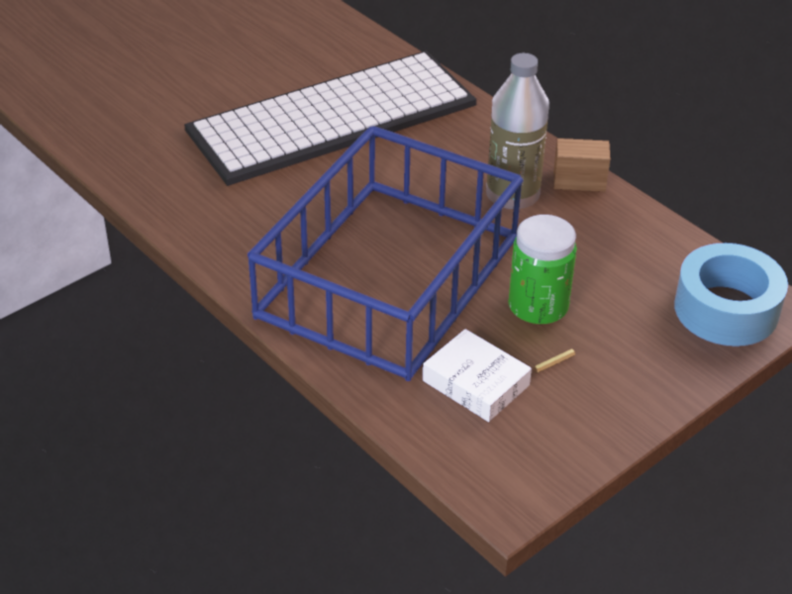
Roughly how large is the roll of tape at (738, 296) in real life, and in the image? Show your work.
Actual span: about 11.2 cm
Endpoints: (679, 284), (782, 305)
Span in pixels = sqrt((782 - 679)^2 + (305 - 284)^2) = 105 px
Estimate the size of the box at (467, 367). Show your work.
Actual span: about 9.2 cm
Endpoints: (440, 351), (514, 397)
Span in pixels = sqrt((514 - 440)^2 + (397 - 351)^2) = 87 px
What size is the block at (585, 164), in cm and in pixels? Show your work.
Actual span: about 6.4 cm
Endpoints: (555, 163), (608, 166)
Span in pixels = sqrt((608 - 555)^2 + (166 - 163)^2) = 53 px
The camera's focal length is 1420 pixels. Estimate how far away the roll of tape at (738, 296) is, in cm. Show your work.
Depth = focal length * actual span / span in pixels = 1420 * 11.2 / 105 = 151.5 cm
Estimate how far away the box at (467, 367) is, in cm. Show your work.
Depth = focal length * actual span / span in pixels = 1420 * 9.2 / 87 = 150.2 cm
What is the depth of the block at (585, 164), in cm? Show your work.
Depth = focal length * actual span / span in pixels = 1420 * 6.4 / 53 = 171.5 cm
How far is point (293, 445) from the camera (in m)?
2.335
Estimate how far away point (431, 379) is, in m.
1.485
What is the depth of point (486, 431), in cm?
144.6
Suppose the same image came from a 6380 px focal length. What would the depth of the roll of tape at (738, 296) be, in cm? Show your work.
Depth = focal length * actual span / span in pixels = 6380 * 11.2 / 105 = 680.5 cm
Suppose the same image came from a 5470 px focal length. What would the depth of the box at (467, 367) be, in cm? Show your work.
Depth = focal length * actual span / span in pixels = 5470 * 9.2 / 87 = 578.4 cm
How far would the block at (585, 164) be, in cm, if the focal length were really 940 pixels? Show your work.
Depth = focal length * actual span / span in pixels = 940 * 6.4 / 53 = 113.5 cm
